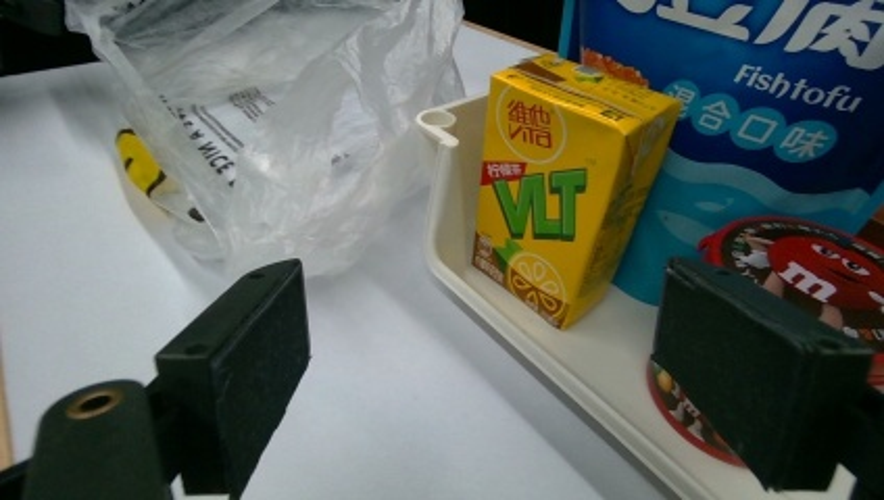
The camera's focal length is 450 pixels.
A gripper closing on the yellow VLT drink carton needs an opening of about 0.072 m.
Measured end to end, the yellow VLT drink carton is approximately 0.110 m.
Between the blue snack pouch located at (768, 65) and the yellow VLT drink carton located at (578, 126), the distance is 0.068 m.
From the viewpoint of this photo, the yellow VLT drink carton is 0.166 m away.
